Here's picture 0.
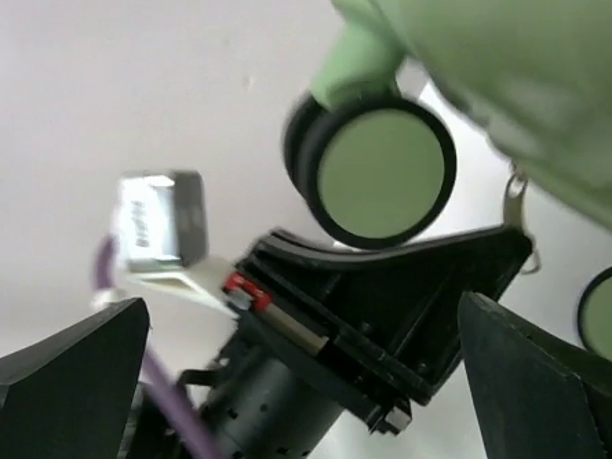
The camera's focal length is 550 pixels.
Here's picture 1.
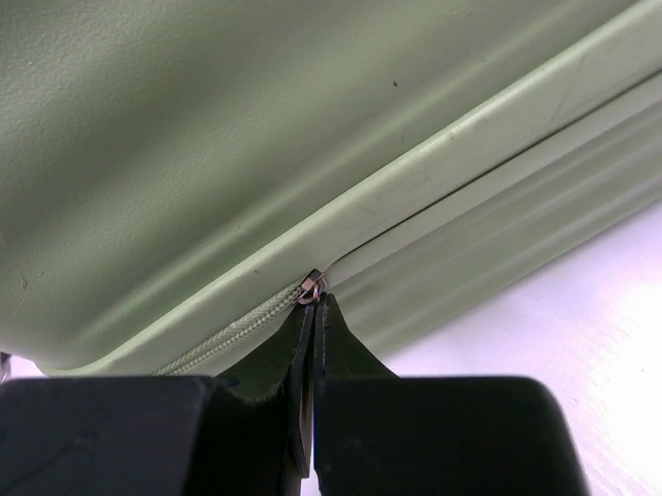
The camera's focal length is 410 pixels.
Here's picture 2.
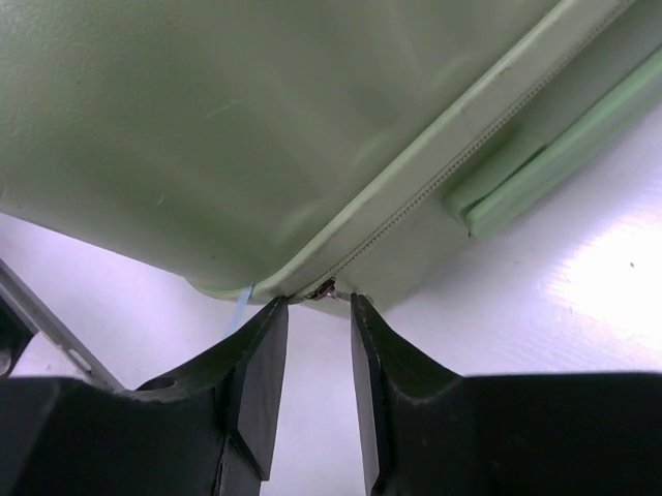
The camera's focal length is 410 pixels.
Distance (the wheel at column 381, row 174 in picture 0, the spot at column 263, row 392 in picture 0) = 110 millimeters.
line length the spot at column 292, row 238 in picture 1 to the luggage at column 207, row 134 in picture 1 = 36 millimeters.
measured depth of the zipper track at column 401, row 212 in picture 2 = 139 millimeters.
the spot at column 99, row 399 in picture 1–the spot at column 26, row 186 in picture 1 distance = 75 millimeters.
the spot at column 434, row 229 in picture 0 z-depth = 484 millimeters.
